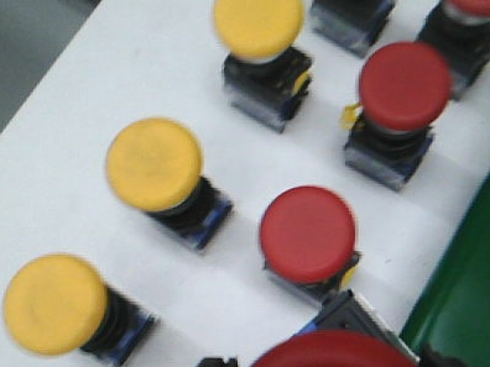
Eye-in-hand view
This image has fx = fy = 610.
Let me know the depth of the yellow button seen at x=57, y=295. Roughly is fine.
9in or so.
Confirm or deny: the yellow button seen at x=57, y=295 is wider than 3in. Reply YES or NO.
NO
